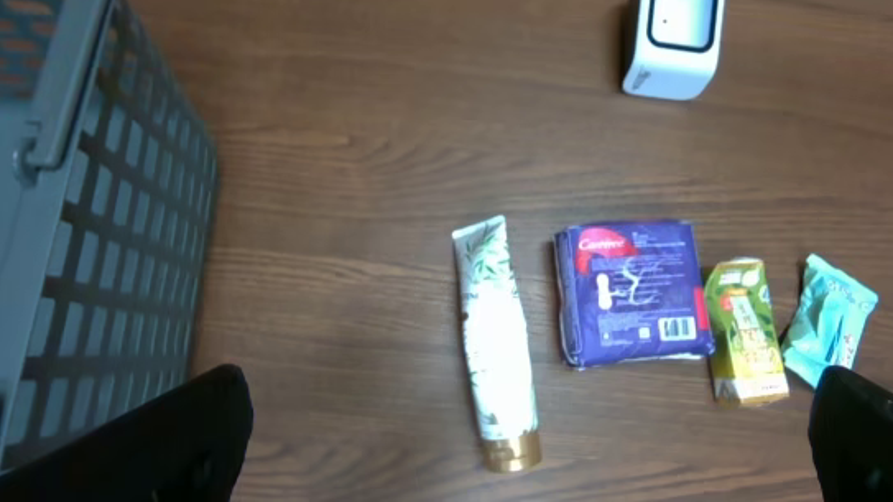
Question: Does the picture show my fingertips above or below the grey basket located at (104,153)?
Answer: The fingertips appear below the grey basket located at (104,153) in the picture.

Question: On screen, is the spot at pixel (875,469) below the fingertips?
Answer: Yes.

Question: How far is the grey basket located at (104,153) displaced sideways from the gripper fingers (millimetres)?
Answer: About 217 mm left.

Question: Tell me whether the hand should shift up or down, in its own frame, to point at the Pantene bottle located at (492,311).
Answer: Move down.

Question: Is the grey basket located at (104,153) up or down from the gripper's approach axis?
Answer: Move the gripper down.

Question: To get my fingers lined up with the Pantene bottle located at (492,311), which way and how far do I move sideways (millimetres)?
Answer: My estimate is 26 mm left.

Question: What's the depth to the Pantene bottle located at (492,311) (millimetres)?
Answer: It's 455 mm away.

